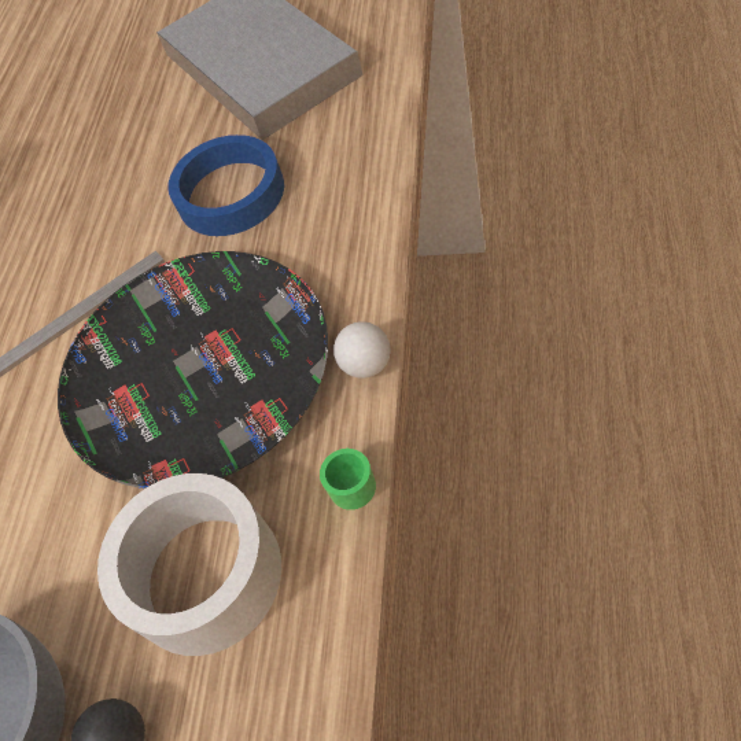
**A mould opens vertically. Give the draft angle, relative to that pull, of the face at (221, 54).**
Roughly 90°.

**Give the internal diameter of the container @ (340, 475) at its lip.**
Roughly 26 millimeters.

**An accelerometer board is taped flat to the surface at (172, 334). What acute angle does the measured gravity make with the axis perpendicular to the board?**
Roughly 0°.

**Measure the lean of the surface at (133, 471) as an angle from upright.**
Roughly 65°.

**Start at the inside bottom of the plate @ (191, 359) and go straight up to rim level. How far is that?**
Roughly 17 millimeters.

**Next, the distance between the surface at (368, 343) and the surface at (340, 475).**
Roughly 91 millimeters.

